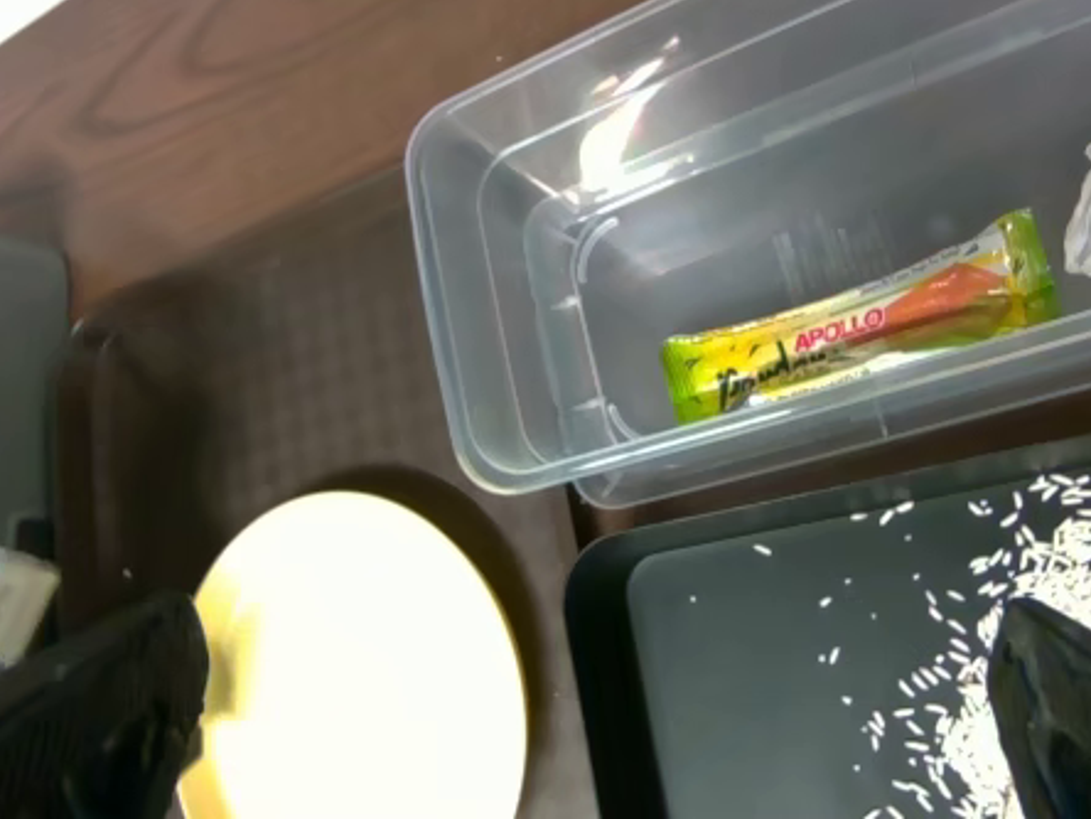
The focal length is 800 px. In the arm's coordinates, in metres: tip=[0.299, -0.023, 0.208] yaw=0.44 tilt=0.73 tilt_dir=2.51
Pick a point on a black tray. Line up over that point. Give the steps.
Black tray: pixel (728, 736)
Spot straight below the gripper: (820, 576)
Gap right in the picture ≈ -0.035 m
Gap up in the picture ≈ -0.059 m
Picture right, in the arm's axes = (cos(yaw), sin(yaw)) = (cos(0.44), sin(0.44)) = (0.905, 0.426)
Picture up, in the arm's axes = (-sin(yaw), cos(yaw)) = (-0.426, 0.905)
Move = gap right × picture right + gap up × picture up = -0.035 × (0.905, 0.426) + (-0.059) × (-0.426, 0.905) = (-0.007, -0.068) m
New position = tip + move = (0.299, -0.023) + (-0.007, -0.068) = (0.292, -0.091) m
Length of the move = √((-0.007)² + (-0.068)²) = 0.068 m
Already lined up (within 0.02 m)? 0.068 ≥ 0.02, so no
